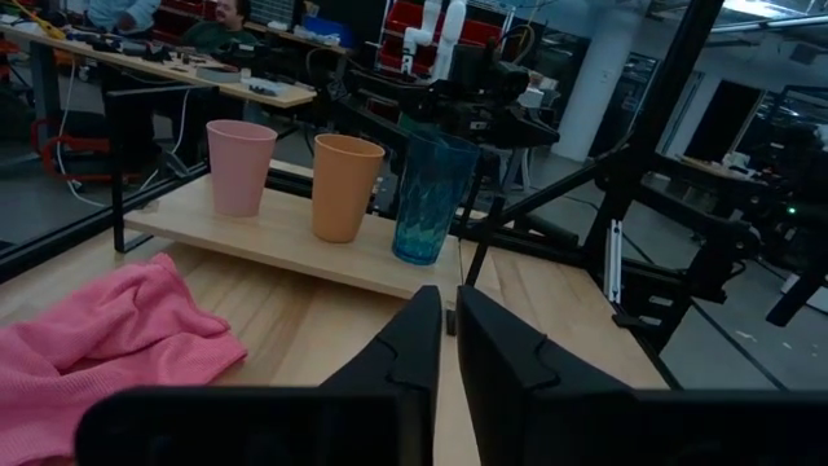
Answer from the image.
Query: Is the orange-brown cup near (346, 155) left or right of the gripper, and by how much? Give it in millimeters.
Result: Probably 91mm left.
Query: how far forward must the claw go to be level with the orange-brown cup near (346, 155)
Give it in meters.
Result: Approximately 0.378m.
